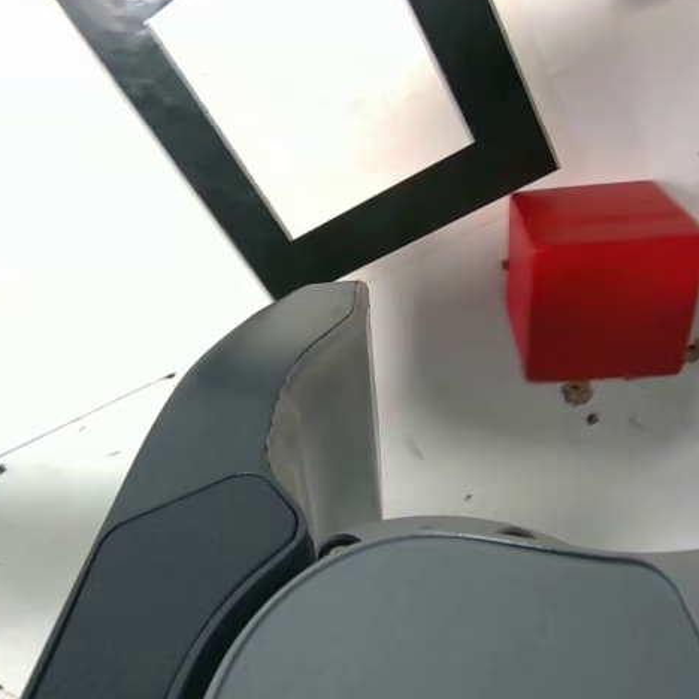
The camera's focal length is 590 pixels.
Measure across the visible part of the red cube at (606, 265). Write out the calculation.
Real span ≈ 5.4 cm
Opposite edges: (601, 183), (613, 379)
Apparent span = √((613 - 601)² + (379 - 183)²) = 196 px
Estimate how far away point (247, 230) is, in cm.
18.1
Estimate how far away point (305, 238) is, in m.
0.181
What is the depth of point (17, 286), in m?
0.199
